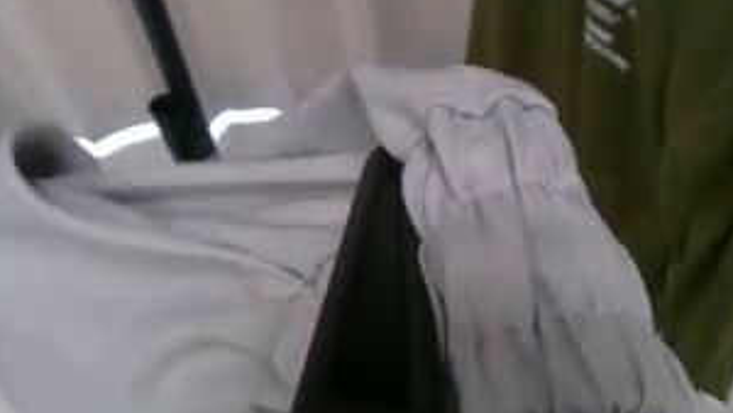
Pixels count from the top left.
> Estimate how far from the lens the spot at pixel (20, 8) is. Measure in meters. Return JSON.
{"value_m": 1.314}
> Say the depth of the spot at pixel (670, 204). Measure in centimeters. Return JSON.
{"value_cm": 54.6}
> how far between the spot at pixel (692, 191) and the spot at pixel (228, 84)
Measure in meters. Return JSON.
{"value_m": 1.139}
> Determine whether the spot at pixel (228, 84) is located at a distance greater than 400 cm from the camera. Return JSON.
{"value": false}
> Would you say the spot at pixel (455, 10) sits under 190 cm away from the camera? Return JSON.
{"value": true}
